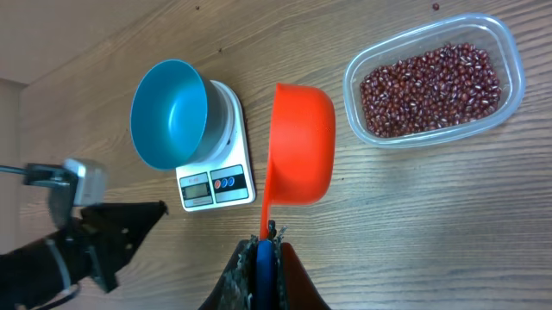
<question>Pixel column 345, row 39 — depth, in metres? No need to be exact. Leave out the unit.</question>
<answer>0.40</answer>
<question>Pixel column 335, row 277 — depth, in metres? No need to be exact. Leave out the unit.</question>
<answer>0.38</answer>
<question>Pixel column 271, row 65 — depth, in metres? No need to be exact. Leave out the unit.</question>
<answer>0.46</answer>
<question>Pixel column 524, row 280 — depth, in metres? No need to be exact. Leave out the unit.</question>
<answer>0.29</answer>
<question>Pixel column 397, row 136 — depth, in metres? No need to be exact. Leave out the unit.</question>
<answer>0.31</answer>
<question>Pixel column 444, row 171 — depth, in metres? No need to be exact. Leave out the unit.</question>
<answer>0.33</answer>
